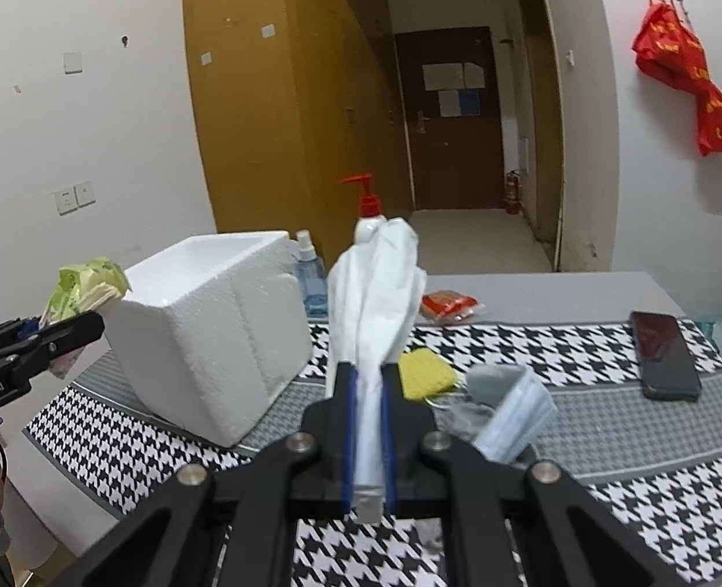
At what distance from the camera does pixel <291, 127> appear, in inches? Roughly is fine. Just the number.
55
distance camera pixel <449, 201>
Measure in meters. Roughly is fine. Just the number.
3.81
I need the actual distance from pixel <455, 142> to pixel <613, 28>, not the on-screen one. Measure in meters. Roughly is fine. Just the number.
2.83
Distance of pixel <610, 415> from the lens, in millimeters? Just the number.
262
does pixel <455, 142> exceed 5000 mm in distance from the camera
No
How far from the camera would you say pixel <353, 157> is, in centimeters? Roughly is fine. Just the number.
201
